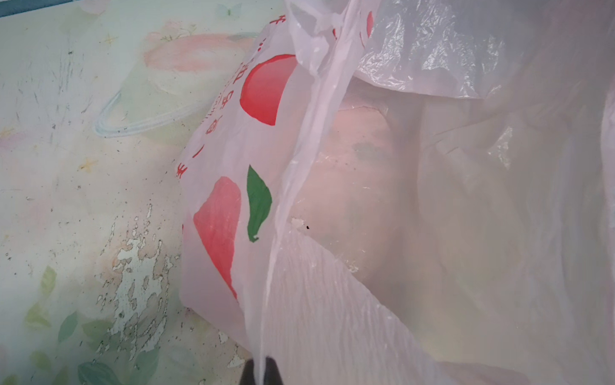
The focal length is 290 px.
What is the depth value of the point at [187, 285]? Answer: approximately 10.8 inches
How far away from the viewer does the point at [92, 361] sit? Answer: approximately 9.2 inches
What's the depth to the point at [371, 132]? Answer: approximately 14.8 inches
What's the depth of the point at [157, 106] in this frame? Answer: approximately 14.3 inches
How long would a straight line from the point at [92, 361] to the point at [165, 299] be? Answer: approximately 3.2 inches
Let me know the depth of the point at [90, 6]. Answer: approximately 16.9 inches
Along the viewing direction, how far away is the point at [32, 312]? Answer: approximately 9.4 inches
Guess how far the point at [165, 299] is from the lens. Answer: approximately 10.5 inches
